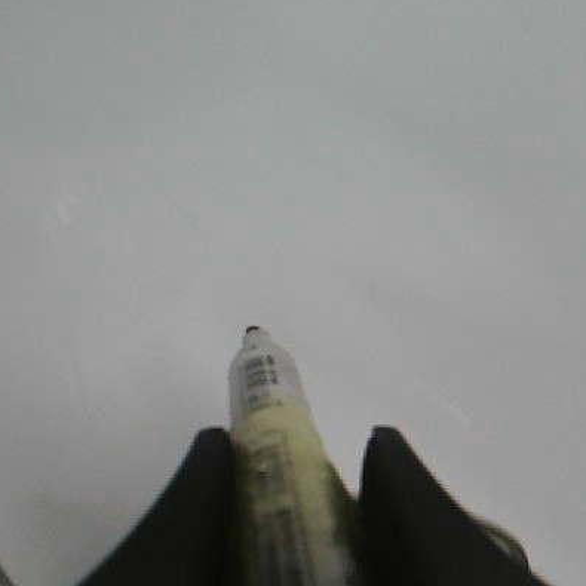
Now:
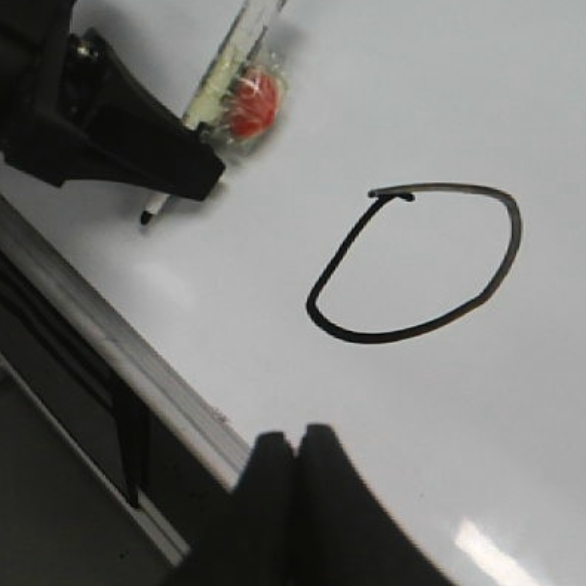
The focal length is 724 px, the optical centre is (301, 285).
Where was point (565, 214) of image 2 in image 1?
[556, 507]
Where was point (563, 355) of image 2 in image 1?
out of view
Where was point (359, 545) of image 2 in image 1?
on the gripper
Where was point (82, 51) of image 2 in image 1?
moved
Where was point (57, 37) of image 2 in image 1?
moved
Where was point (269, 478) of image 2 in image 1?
on the gripper
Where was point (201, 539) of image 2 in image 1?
on the gripper
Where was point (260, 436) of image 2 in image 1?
on the gripper
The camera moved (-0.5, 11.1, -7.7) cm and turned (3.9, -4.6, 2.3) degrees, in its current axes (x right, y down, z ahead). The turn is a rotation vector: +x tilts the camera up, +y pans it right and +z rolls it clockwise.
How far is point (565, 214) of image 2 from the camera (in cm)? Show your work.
Same point in image 1: (556, 507)
Lens distortion: small
With the camera's turn undone = (556, 507) rotated by (-3.9, 4.6, -2.3) degrees = (641, 558)
Parallax in y = 558 − 214 = 344 px
Pixels from centre = 558 − 285 = 273 px
Depth = (focal length × move down − pixels from centre × move ahead) / parallax = (724 × 11.1 − 273 × (-7.7)) / 344 = (8036.4 − (-2102.1)) / 344 = 10138.5 / 344 = 29.5 cm
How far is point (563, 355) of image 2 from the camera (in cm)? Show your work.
Same point in image 1: out of view, so can't triangulate
Depth ≈ 28.8 cm
